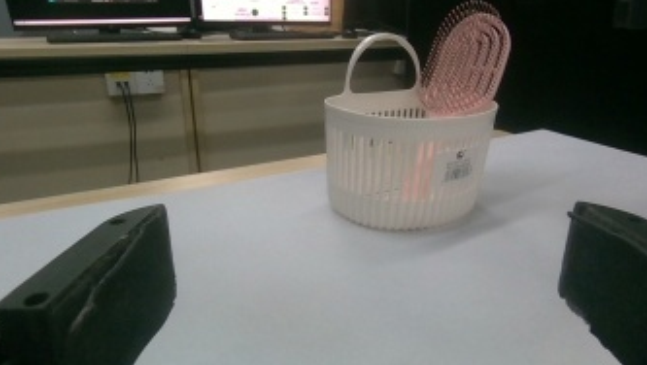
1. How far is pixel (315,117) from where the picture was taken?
Roughly 67.4 inches.
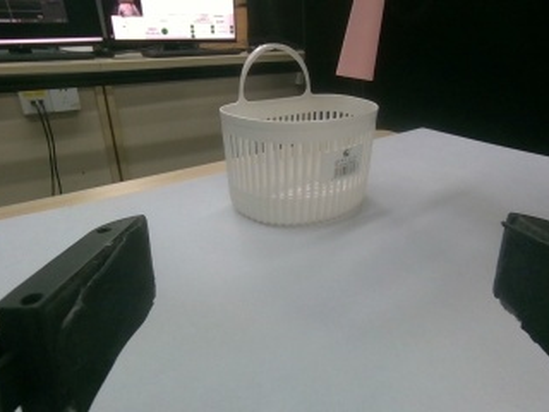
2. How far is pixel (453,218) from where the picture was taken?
Roughly 14.3 inches.
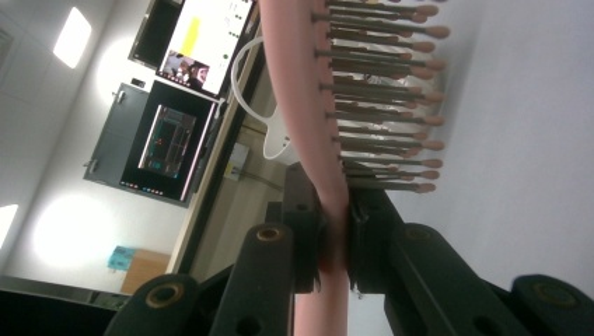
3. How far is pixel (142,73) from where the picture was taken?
Roughly 155.3 inches.
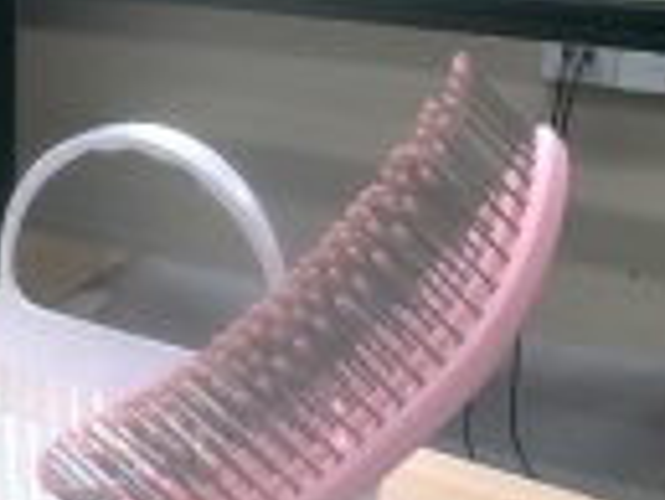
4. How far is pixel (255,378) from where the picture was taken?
Roughly 8.2 inches.
